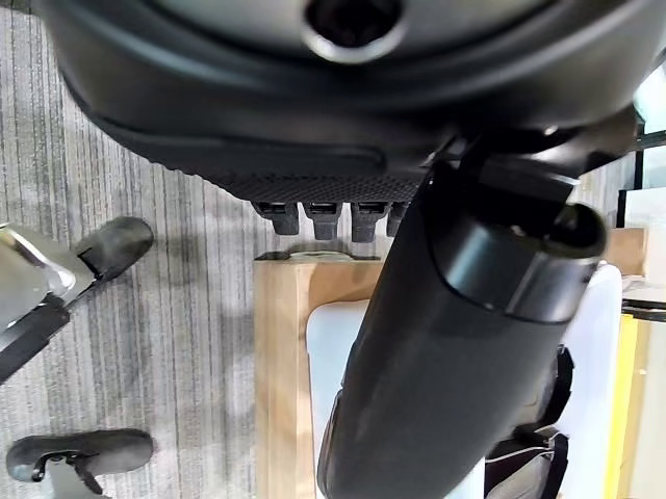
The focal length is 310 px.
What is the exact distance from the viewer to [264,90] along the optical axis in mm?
49

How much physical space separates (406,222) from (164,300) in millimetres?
582

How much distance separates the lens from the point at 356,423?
0.235ft

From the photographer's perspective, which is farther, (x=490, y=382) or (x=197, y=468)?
(x=197, y=468)

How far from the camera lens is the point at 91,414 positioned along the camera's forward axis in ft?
1.615

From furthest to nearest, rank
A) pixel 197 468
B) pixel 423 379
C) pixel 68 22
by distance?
pixel 197 468
pixel 423 379
pixel 68 22

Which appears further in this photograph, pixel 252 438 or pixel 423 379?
pixel 252 438

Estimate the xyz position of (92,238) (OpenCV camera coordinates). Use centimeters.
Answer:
(-38.9, -3.8, 48.0)

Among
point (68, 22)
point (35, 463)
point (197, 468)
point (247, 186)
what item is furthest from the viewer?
point (197, 468)

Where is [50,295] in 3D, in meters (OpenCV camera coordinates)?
(-0.241, 0.026, 0.255)

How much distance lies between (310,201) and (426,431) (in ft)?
0.265

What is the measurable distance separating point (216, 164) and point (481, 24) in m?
0.054

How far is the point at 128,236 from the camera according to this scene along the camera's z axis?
49.9 cm

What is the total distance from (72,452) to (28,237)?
38.7cm

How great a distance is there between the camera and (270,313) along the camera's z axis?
0.573 metres

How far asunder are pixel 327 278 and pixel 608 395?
0.491m

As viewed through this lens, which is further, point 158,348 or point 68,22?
point 158,348

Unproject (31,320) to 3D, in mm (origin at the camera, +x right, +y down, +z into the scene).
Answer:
(-239, 43, 237)

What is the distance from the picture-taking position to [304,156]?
0.205 ft

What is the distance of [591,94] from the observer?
45mm

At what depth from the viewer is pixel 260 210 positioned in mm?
157

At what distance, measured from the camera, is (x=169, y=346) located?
0.547 meters

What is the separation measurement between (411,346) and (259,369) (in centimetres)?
61.2
